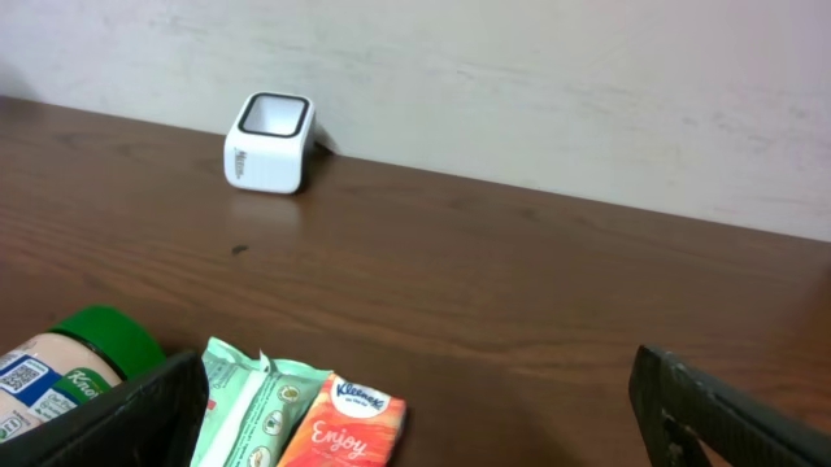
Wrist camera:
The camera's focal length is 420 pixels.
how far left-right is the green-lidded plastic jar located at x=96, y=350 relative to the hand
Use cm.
left by 16 centimeters

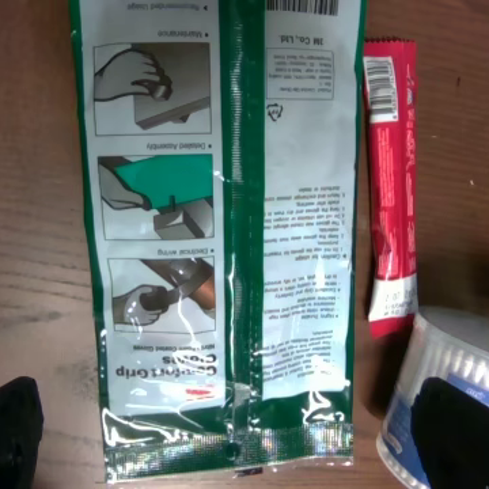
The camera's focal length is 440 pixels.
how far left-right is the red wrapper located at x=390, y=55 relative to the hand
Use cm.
right by 8 centimeters

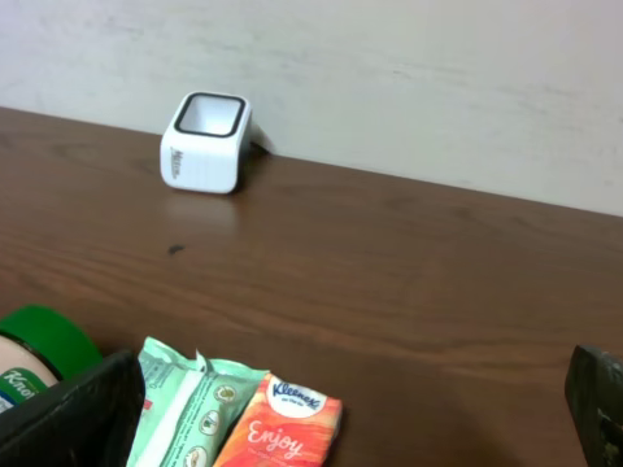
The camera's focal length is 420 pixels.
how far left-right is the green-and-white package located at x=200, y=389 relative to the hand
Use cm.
left by 8 centimeters

